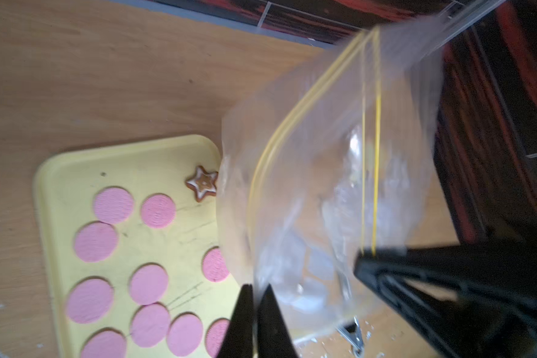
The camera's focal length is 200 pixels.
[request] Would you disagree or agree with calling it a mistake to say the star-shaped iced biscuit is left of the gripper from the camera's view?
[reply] disagree
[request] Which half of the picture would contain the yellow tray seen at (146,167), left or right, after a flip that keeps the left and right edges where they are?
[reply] left
